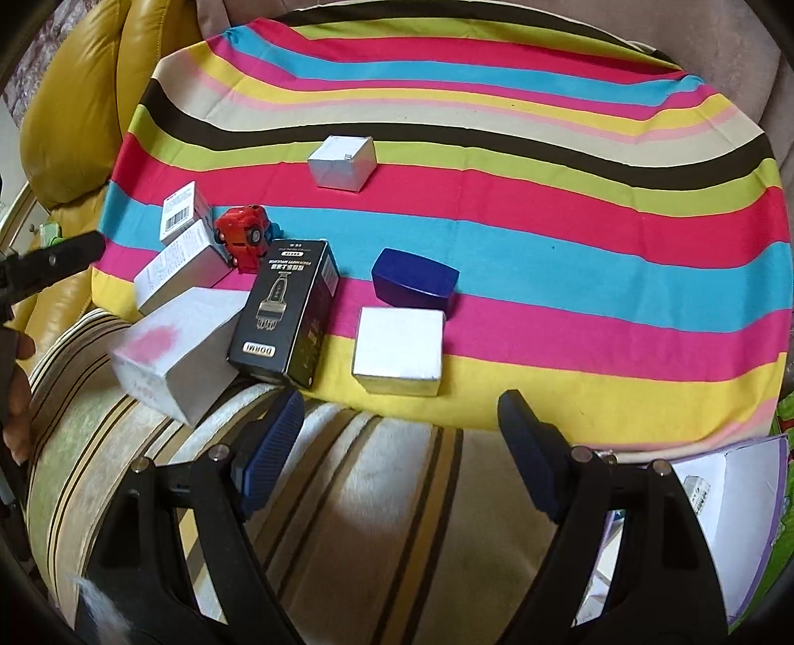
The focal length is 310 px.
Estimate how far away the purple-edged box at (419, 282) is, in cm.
17.7
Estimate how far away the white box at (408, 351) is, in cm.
13.9
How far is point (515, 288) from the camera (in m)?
0.195
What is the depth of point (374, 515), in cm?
9.5
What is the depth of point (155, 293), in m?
0.175
